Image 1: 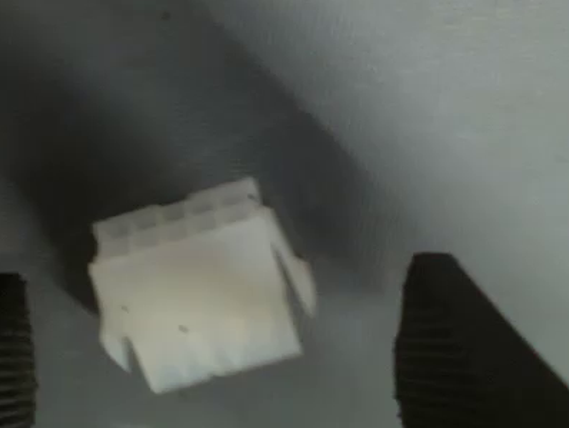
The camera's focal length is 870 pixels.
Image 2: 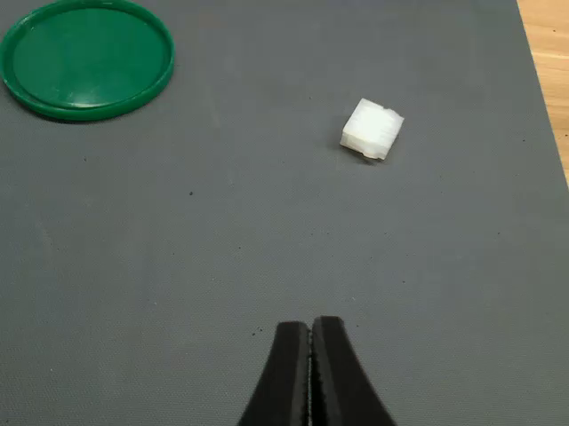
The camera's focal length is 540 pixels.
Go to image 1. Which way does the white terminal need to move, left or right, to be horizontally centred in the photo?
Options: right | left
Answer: right
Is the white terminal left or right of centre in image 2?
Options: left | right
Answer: right
